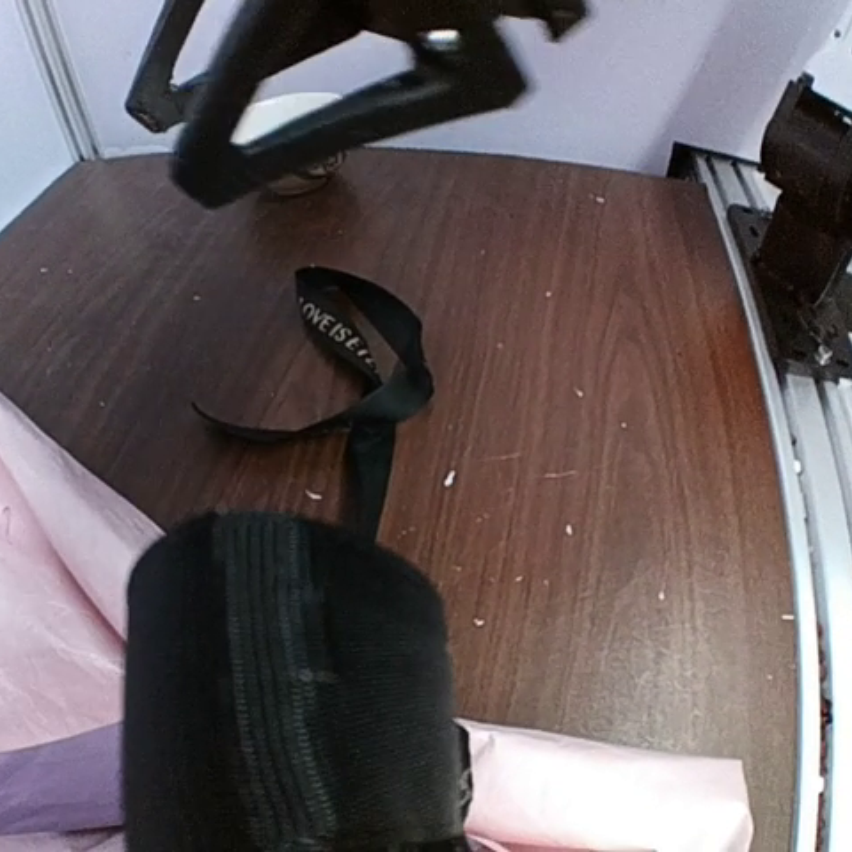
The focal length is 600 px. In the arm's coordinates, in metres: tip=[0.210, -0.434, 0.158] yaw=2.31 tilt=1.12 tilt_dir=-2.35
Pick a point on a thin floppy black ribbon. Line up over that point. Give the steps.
Thin floppy black ribbon: at (338, 327)
Going straight down, the gripper lands at: (419, 813)
Error right in the picture ≈ -0.041 m
Error up in the picture ≈ 0.261 m
Picture right, in the arm's axes = (cos(yaw), sin(yaw)) = (cos(2.31), sin(2.31)) = (-0.674, 0.739)
Picture up, in the arm's axes = (-sin(yaw), cos(yaw)) = (-0.739, -0.674)
Move = error right × picture right + error up × picture up = -0.041 × (-0.674, 0.739) + 0.261 × (-0.739, -0.674) = (-0.165, -0.206) m
Target = tip + move = (0.210, -0.434) + (-0.165, -0.206) = (0.045, -0.640) m
Distance to move = √((-0.165)² + (-0.206)²) = 0.264 m
Already lined up (within 0.02 m)? 0.264 ≥ 0.02, so no
